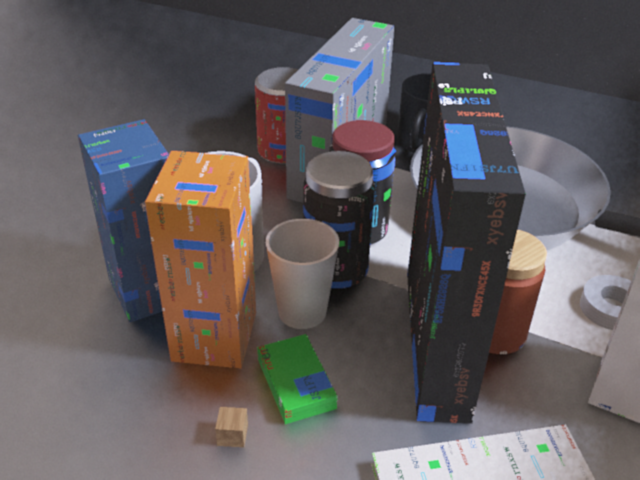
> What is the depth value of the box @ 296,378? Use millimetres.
686 mm
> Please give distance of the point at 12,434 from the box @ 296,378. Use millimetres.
256 mm
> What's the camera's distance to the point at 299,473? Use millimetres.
631 mm
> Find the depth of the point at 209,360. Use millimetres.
717 mm
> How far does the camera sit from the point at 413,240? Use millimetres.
772 mm
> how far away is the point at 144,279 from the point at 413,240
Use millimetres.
277 mm
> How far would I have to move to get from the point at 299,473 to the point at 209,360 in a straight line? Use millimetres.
149 mm
